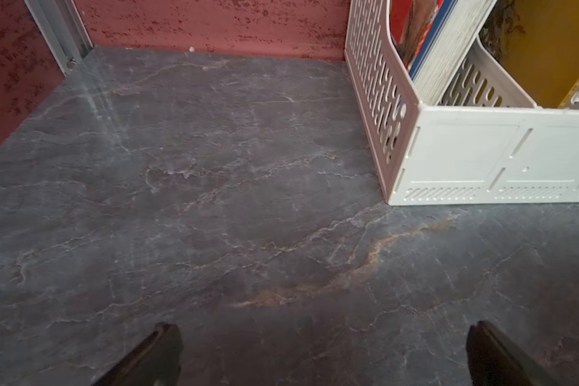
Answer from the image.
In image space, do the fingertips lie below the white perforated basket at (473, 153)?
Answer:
Yes.
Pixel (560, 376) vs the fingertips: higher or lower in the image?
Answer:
In the image, pixel (560, 376) appears lower than the fingertips.
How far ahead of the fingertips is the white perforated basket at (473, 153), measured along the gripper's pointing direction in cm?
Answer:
It's 12.9cm.
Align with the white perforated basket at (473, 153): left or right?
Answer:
From what I can see, right.
